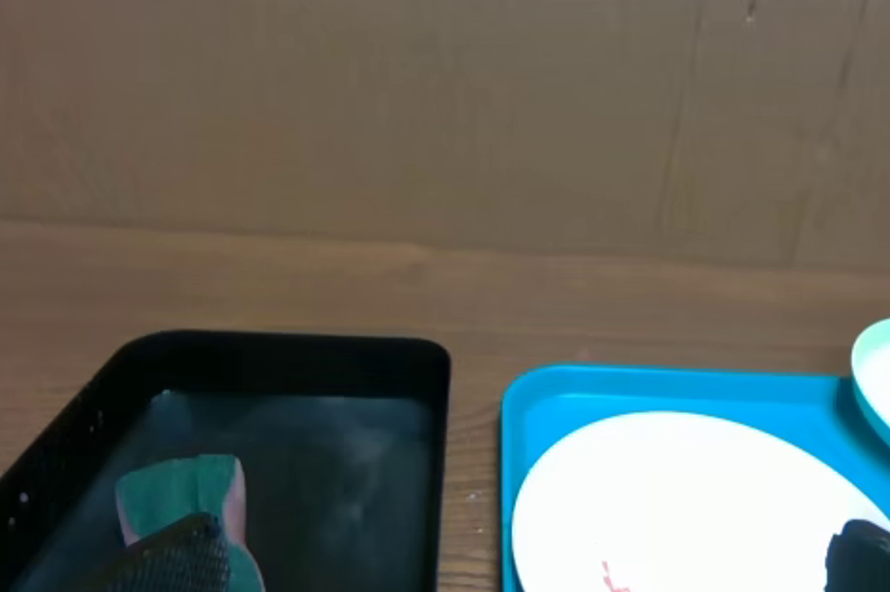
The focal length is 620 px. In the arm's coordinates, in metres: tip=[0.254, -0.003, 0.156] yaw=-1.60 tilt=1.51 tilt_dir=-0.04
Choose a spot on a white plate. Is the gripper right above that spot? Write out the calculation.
White plate: pixel (682, 514)
Going straight down, the gripper lands: below the picture
Error right in the picture ≈ 0.094 m
Error up in the picture ≈ 0.163 m
Picture right, in the arm's axes = (cos(yaw), sin(yaw)) = (cos(-1.60), sin(-1.60)) = (-0.029, -1.000)
Picture up, in the arm's axes = (-sin(yaw), cos(yaw)) = (1.000, -0.029)
Move = error right × picture right + error up × picture up = 0.094 × (-0.029, -1.000) + 0.163 × (1.000, -0.029) = (0.160, -0.099) m
Goal = tip + move = (0.254, -0.003) + (0.160, -0.099) = (0.414, -0.102) m
Distance to move = √(0.160² + (-0.099)²) = 0.188 m
Lined up (within 0.02 m)? 0.188 ≥ 0.02, so no
